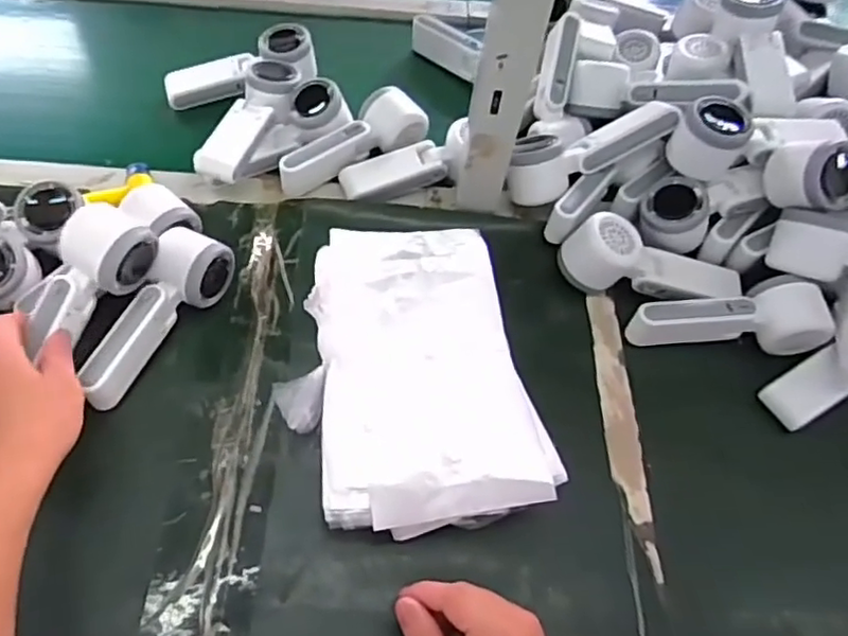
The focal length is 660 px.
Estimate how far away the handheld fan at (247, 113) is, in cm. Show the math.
Opposite edges: (293, 66), (222, 182)
Real span ≈ 13.9 cm
Span in the image = √((293 − 222)² + (182 − 66)²) = 136 px
Depth = focal length × real span ÷ span in the image = 660 × 13.9 ÷ 136 = 67.5 cm
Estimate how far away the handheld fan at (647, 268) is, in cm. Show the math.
Opposite edges: (557, 265), (738, 274)
Real span ≈ 16.7 cm
Span in the image = √((738 − 557)² + (274 − 265)²) = 181 px
Depth = focal length × real span ÷ span in the image = 660 × 16.7 ÷ 181 = 60.9 cm
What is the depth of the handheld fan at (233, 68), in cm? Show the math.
Opposite edges: (164, 83), (313, 46)
Real span ≈ 17.2 cm
Span in the image = √((313 − 164)² + (83 − 46)²) = 154 px
Depth = focal length × real span ÷ span in the image = 660 × 17.2 ÷ 154 = 73.7 cm
